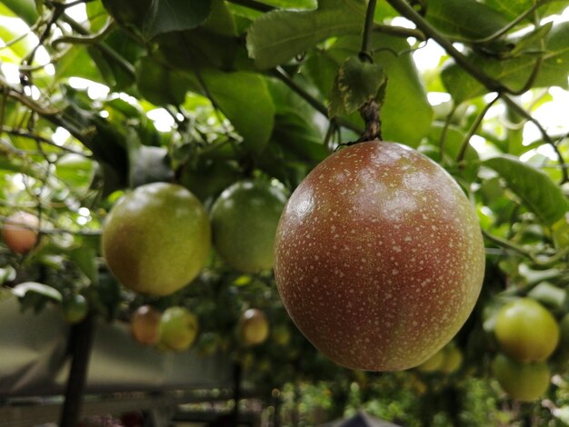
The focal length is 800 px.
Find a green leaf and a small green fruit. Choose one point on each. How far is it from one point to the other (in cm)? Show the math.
Green leaf: pixel (398, 89), depth ≈ 36.2 cm
Small green fruit: pixel (156, 239), depth ≈ 37.8 cm
Difference in the image plane ≈ 13.0 cm
Depth difference = 37.8 − 36.2 = 1.6 cm
Distance = √(difference in the image plane² + depth difference²) = √(13.0² + 1.6²) = 13.1 cm
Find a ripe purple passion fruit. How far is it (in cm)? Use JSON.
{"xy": [378, 256], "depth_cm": 26.7}
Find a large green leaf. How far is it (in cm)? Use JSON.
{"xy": [242, 104], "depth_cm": 39.1}
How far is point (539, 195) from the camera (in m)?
0.421
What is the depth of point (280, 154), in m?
0.456
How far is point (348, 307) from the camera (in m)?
0.271
